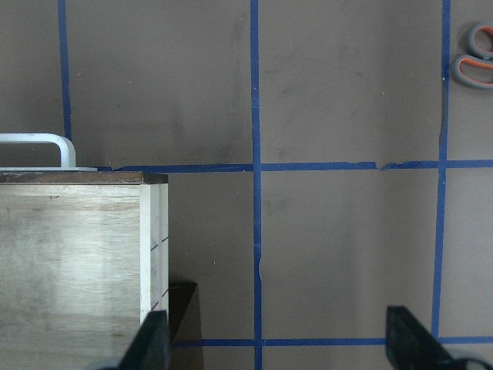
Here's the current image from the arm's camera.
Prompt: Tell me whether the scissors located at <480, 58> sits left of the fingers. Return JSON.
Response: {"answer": false}

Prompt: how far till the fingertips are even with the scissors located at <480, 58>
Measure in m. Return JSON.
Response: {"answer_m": 0.297}

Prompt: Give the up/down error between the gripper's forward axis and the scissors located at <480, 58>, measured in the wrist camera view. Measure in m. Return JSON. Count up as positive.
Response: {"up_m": 0.185}

